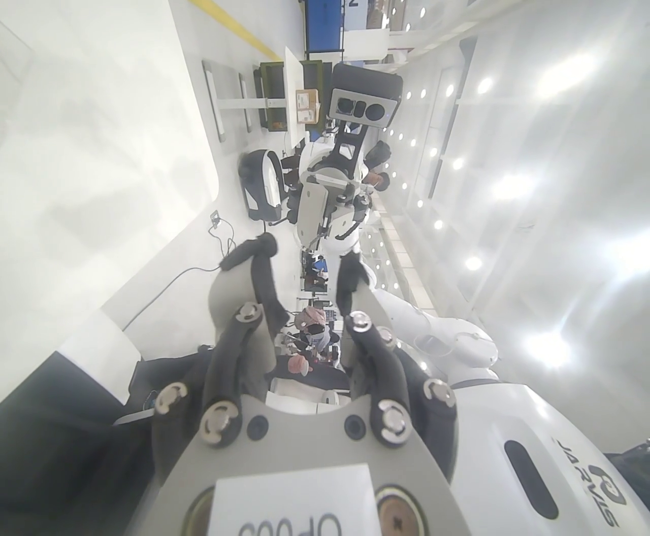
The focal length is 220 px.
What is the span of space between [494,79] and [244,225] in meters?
5.265

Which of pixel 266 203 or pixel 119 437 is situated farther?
pixel 266 203

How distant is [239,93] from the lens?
216.5 cm

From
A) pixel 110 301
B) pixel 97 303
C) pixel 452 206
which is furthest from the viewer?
pixel 452 206

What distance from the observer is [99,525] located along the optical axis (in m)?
0.419

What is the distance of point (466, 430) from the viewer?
313 millimetres

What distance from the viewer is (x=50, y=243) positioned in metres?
0.228

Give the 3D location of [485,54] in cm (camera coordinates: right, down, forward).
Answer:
(326.0, -398.8, 426.6)

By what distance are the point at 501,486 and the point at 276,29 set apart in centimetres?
456.4

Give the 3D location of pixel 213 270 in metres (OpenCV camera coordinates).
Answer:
(-0.800, 0.036, 1.826)

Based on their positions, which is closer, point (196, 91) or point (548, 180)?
point (196, 91)

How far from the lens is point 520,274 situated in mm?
3748

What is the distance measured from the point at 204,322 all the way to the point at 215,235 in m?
0.685

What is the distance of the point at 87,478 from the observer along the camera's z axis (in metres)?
0.449

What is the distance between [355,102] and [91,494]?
2.591 feet

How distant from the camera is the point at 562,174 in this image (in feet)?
10.503

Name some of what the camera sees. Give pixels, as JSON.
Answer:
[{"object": "cable", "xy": [168, 285]}]

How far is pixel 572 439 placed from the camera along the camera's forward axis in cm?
29.5
